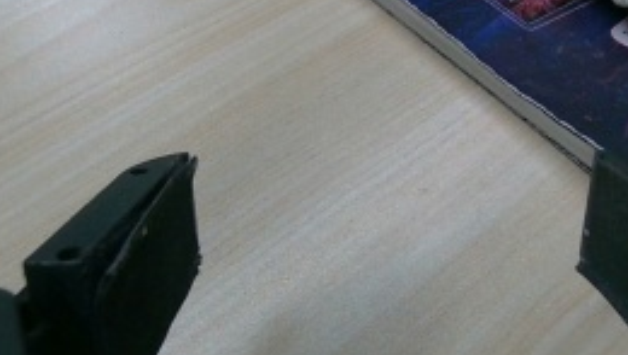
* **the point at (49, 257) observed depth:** 6.7 centimetres.
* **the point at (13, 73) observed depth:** 18.1 centimetres.
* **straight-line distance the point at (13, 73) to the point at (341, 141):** 11.5 centimetres.
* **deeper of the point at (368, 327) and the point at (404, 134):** The point at (404, 134).
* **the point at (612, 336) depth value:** 12.5 centimetres.
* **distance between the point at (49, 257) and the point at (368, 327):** 8.5 centimetres.
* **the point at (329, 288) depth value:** 13.8 centimetres.
